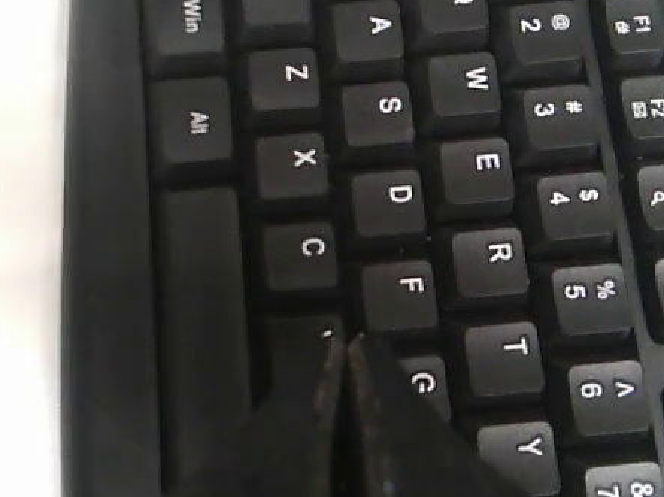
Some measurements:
- How far is pixel [412, 239] to pixel [199, 369] (centimetres)? Number only.
= 4.9
- How far is pixel [66, 460] to pixel [94, 414] (centimetres)? Number only.
= 1.2
- How far is pixel [406, 138] to pixel [85, 12] (centimetres)? Number only.
= 7.6
- Depth estimate for pixel [215, 126], please. Use centimetres. Number only.
= 15.1
- So how far away from us is pixel [412, 239] in this picture (centimetres)? Number only.
= 14.8
